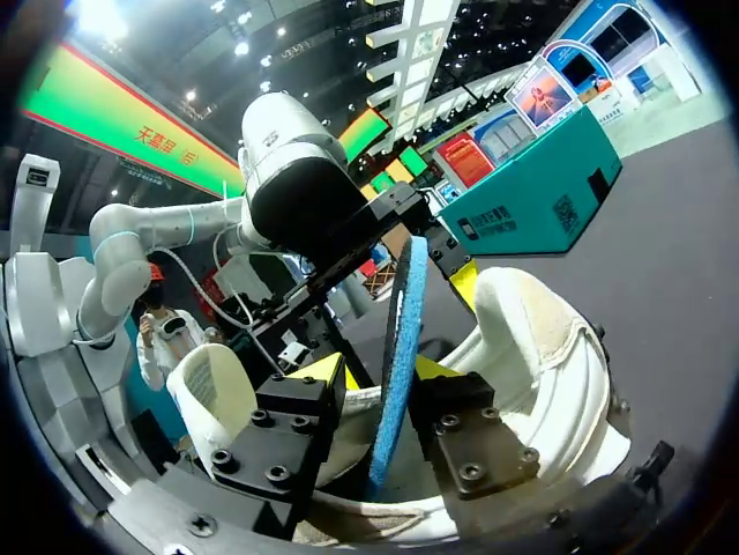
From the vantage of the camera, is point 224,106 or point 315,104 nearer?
point 224,106

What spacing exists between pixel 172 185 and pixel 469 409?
7.079m

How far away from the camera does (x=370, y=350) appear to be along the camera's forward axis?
0.485 meters

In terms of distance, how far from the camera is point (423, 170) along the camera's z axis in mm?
7425

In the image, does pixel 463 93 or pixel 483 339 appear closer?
pixel 483 339

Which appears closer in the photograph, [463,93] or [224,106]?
[224,106]

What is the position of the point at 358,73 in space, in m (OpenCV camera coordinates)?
(-0.445, -5.210, 5.122)

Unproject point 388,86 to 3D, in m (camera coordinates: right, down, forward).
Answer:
(0.412, -5.471, 5.993)

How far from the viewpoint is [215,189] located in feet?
18.025

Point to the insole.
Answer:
(398,335)

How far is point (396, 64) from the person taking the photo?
5047 millimetres

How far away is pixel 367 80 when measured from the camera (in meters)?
5.506

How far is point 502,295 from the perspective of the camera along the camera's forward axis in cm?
8.1

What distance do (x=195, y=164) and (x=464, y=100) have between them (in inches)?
344.46

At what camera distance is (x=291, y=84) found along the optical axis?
449.4 centimetres

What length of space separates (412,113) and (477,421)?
8.882m

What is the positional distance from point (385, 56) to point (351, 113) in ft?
7.011

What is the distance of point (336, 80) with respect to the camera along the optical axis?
5.027 meters
